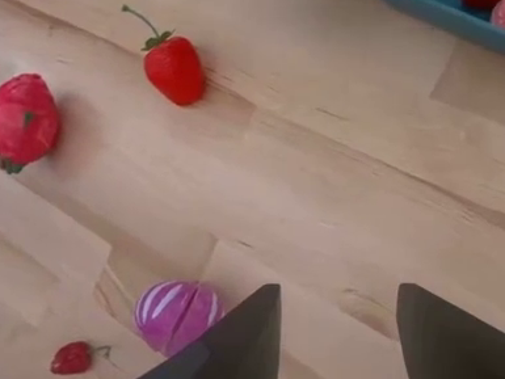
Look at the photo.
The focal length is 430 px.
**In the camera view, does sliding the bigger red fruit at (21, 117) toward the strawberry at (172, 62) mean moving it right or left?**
right

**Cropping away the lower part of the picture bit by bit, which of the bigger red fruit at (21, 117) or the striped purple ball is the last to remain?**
the bigger red fruit

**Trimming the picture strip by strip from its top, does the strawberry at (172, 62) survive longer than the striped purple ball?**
no

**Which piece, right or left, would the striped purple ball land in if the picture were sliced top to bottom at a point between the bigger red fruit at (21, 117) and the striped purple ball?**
right

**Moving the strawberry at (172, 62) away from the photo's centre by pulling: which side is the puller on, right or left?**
left

